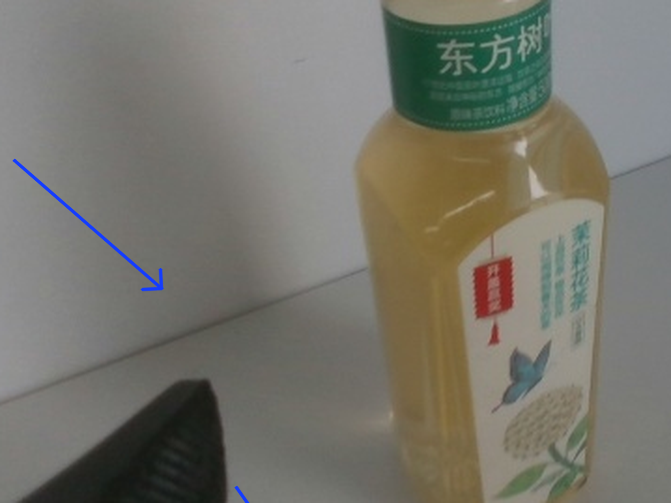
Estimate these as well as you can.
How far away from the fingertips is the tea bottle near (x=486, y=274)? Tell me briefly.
9.9 centimetres in a straight line.

